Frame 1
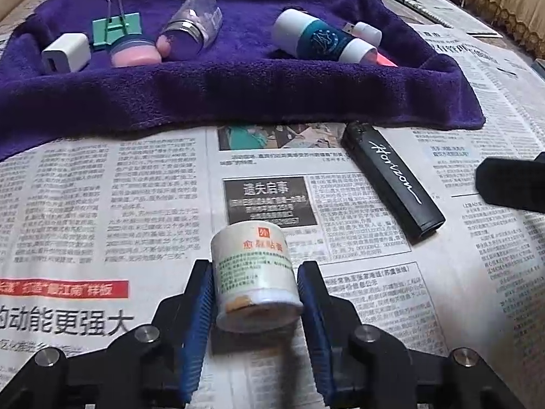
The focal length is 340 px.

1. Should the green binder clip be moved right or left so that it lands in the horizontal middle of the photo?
Right
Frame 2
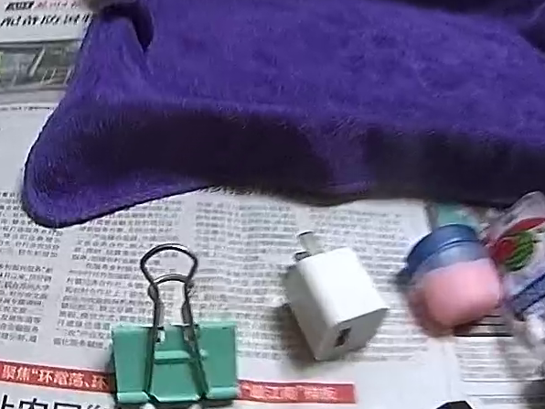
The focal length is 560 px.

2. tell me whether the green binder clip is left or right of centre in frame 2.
Left
